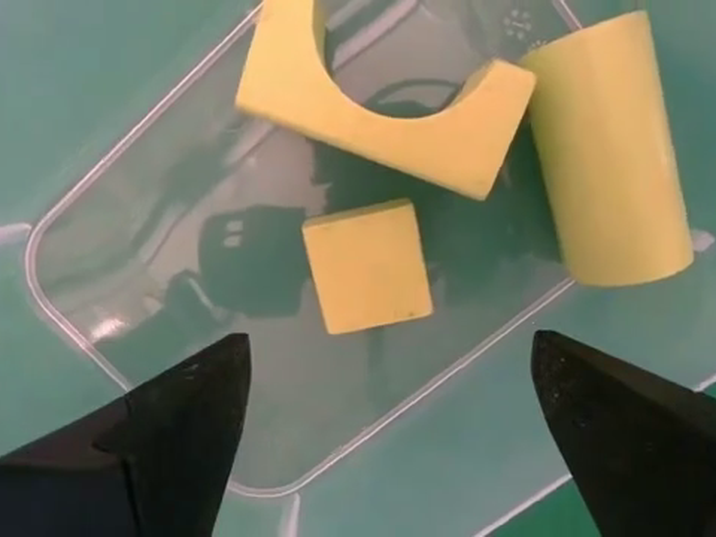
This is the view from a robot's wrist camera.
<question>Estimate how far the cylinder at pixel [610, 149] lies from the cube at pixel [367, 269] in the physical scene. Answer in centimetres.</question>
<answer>About 6.3 centimeters</answer>
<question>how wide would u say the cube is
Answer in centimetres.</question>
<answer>About 3.0 centimeters</answer>
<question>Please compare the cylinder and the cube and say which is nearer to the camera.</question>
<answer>The cylinder</answer>
